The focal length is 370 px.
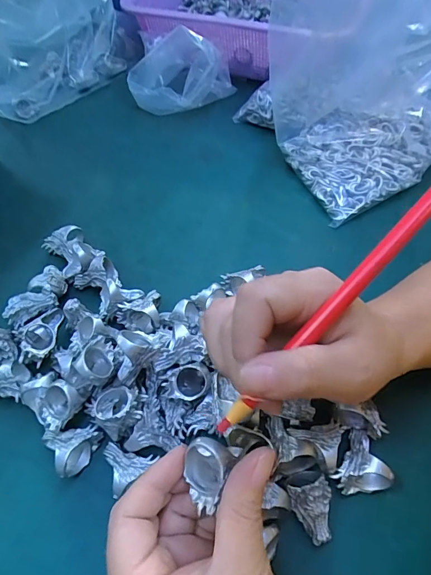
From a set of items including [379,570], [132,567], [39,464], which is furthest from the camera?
[39,464]

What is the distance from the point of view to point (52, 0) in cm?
46.0

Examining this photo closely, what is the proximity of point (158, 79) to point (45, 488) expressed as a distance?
1.547ft

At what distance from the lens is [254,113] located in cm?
44.5

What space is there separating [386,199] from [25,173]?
0.399 m

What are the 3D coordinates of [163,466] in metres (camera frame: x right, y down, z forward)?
(-0.026, 0.089, 0.183)

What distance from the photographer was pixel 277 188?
39.6 cm

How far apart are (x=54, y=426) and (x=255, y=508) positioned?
151 mm

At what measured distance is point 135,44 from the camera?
0.548m

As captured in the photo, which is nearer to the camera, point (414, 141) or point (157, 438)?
point (157, 438)

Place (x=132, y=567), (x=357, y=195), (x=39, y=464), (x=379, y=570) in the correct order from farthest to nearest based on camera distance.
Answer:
(x=357, y=195), (x=39, y=464), (x=379, y=570), (x=132, y=567)

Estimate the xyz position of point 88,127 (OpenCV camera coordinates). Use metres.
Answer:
(-0.164, -0.207, 0.477)

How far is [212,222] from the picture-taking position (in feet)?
1.227

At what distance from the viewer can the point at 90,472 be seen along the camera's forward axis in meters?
0.250

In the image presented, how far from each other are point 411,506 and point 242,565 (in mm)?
141

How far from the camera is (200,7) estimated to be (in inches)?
22.14

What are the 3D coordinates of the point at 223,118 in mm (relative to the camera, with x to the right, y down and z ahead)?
(10, -218, 474)

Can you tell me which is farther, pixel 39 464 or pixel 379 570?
pixel 39 464

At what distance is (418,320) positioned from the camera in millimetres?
221

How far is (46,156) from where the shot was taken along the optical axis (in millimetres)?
445

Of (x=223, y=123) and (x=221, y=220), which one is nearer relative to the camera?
(x=221, y=220)

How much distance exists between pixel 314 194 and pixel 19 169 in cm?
34.0
